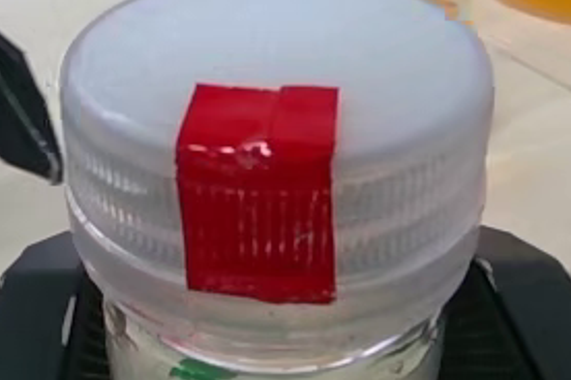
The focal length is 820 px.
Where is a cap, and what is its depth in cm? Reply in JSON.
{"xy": [278, 147], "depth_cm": 5.8}
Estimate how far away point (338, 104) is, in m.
0.06
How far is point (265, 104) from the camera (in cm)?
6.3
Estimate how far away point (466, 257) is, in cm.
7.0
